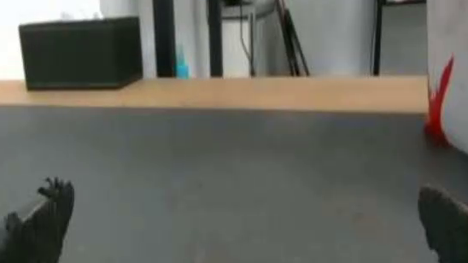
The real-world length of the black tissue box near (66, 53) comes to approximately 229 millimetres.
